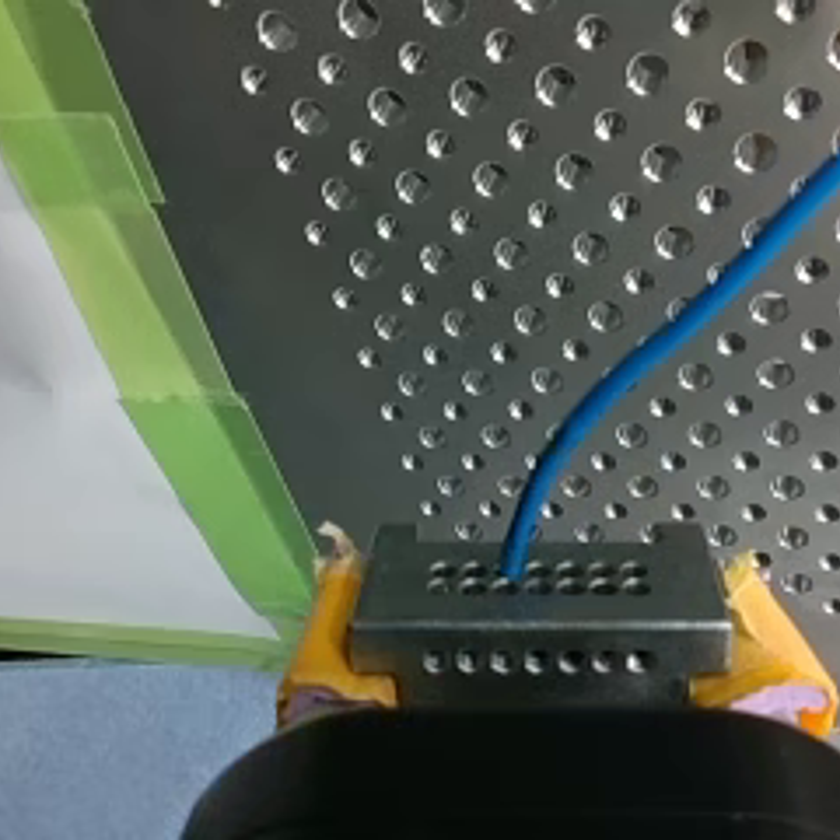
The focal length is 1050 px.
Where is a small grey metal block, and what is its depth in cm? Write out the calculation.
Pixel: (593, 635)
Endpoints: (355, 616), (726, 616)
Size in the image = 726 - 355 = 371 px
True size: about 3.5 cm
Distance = focal length * true size / size in the image = 1050 * 3.5 / 371 = 9.9 cm
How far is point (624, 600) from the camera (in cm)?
10.1
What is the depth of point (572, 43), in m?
0.22
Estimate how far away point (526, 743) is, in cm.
8.3
